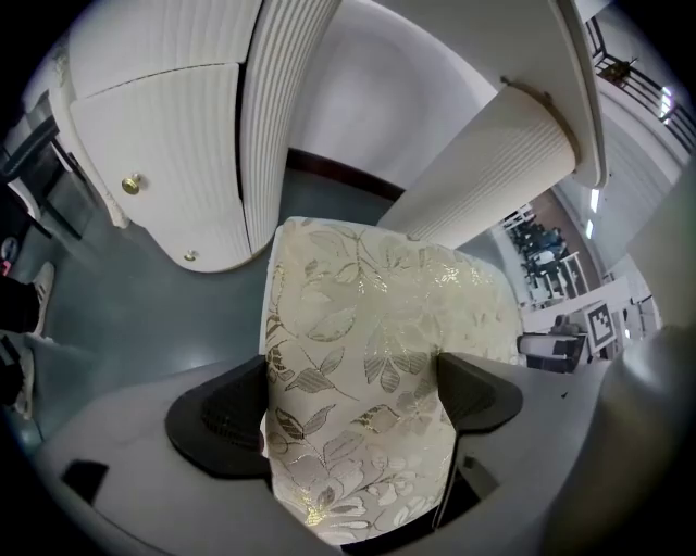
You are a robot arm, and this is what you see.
closer: the point at column 293, row 394 or the point at column 298, row 251 ... The point at column 293, row 394.
more remote of the point at column 274, row 402 and the point at column 335, row 249 ... The point at column 335, row 249.
camera range to the stool near column 370, row 357 ... 7.8 cm.
